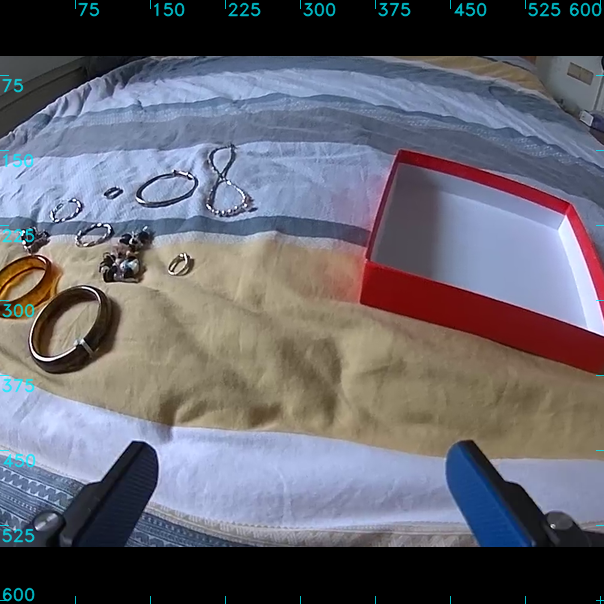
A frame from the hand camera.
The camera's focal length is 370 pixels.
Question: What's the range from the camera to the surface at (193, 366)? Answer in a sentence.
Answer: In this image, the depth of the surface at (193, 366) is roughly 21.3 cm.

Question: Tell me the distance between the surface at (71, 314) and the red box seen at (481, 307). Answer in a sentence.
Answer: As the crow flies, the surface at (71, 314) to the red box seen at (481, 307) is 29.4 cm.

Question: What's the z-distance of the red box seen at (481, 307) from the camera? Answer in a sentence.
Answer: From the viewpoint of this photo, the red box seen at (481, 307) is 21.6 cm away.

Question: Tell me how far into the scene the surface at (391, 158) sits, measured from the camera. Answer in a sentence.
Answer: In this image, the depth of the surface at (391, 158) is roughly 42.1 cm.

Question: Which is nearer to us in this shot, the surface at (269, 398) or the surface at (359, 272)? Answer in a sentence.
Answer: In the comparison between the surface at (269, 398) and the surface at (359, 272), the closer to the camera is the surface at (269, 398).

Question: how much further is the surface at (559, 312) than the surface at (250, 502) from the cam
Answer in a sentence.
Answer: The surface at (559, 312) sits deeper in the scene than the surface at (250, 502), by 10.2 cm.

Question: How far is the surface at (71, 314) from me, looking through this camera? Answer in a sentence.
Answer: The camera is separated from the surface at (71, 314) by 24.5 cm.

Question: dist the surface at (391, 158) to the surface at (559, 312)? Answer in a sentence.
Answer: Measured point to point, the surface at (391, 158) and the surface at (559, 312) are 26.8 cm apart.

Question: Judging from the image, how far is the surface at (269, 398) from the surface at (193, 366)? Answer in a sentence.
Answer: The estimated distance from the surface at (193, 366) to the surface at (269, 398) is 5.1 cm.

